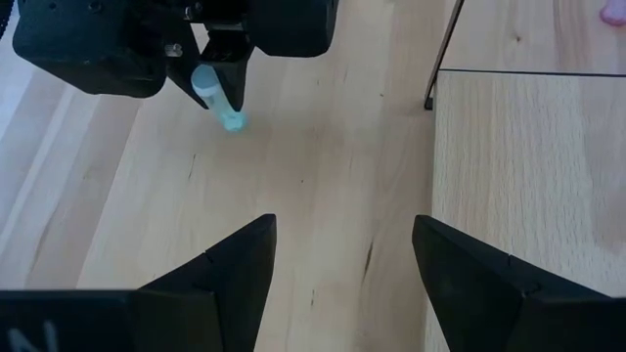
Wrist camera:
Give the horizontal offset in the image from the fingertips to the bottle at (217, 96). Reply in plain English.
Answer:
3.3 inches left, roughly.
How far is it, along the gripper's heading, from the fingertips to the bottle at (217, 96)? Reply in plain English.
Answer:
Still 5.7 inches.
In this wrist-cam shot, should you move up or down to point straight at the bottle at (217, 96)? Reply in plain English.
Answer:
Up in the wrist-cam view.
